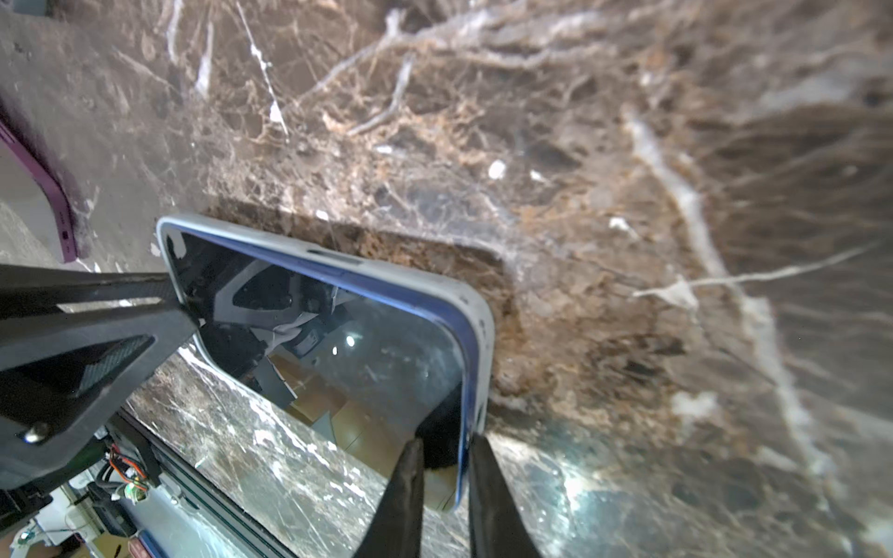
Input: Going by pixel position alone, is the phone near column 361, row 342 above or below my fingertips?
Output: above
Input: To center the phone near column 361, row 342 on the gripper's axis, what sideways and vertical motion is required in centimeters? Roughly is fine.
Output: left: 3; up: 2
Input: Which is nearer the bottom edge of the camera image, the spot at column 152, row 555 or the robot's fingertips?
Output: the spot at column 152, row 555
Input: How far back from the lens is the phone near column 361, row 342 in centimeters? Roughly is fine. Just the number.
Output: 11
